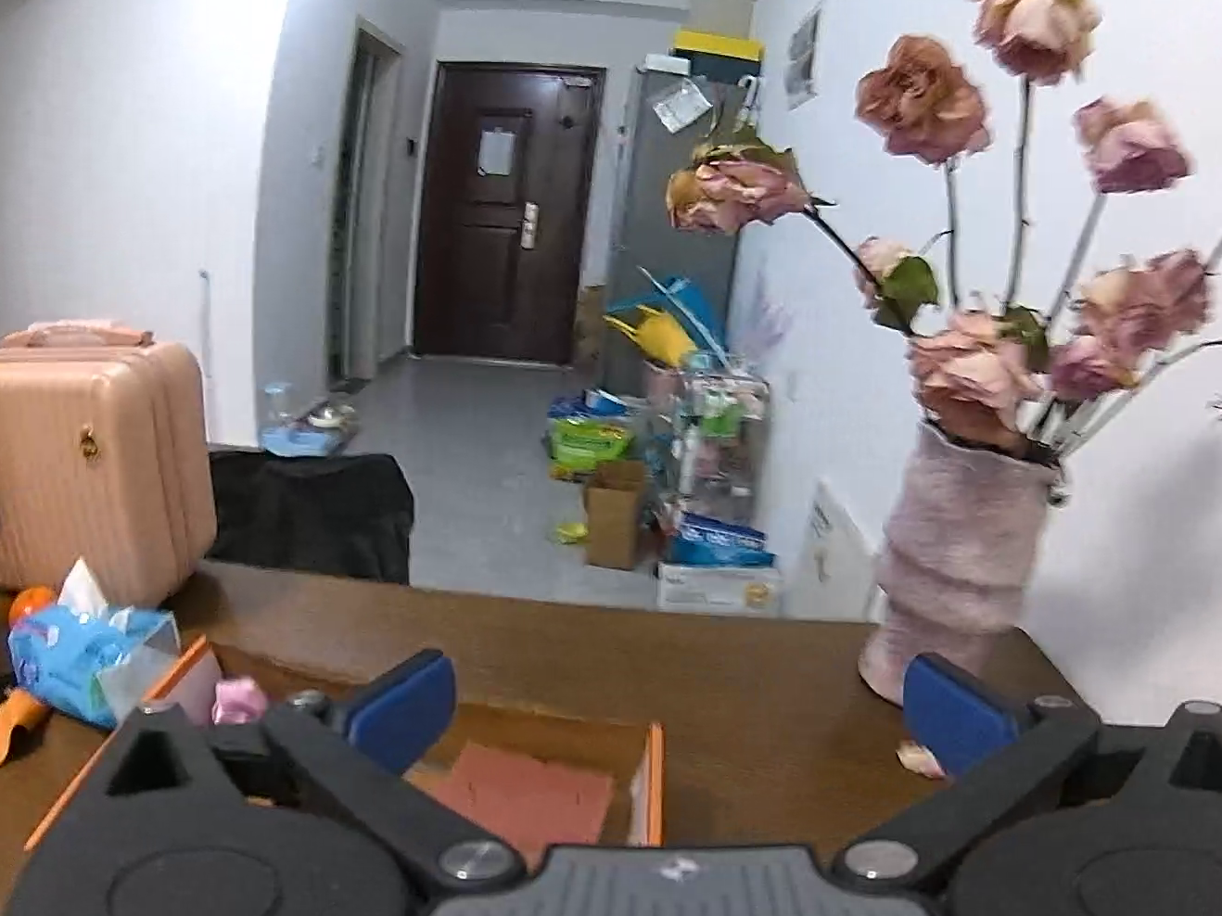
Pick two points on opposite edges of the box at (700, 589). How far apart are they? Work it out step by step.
True span ~ 30.1 cm
Edge pixels: (658, 588), (780, 593)
Span in the image = sqrt((780 - 658)**2 + (593 - 588)**2) = 122 px
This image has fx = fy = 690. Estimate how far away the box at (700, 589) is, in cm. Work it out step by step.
Distance = focal length * true span / span in the image = 690 * 30.1 / 122 = 170.2 cm
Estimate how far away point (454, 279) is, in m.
4.393
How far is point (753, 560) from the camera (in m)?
1.824
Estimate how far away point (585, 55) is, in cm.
388.5
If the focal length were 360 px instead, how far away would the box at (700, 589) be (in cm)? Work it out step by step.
Distance = focal length * true span / span in the image = 360 * 30.1 / 122 = 88.8 cm
